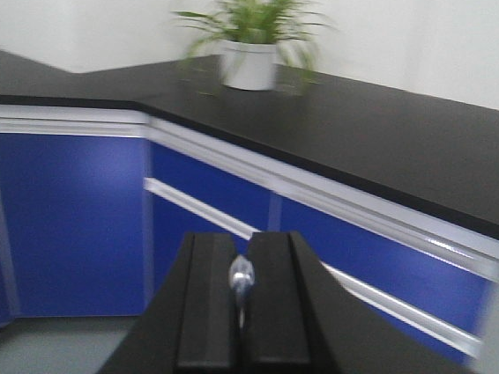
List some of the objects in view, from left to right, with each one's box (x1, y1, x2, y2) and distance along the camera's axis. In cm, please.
- blue kitchen cabinet: [151, 143, 271, 231], 94.1 cm
- blue kitchen cabinet: [281, 199, 492, 361], 72.6 cm

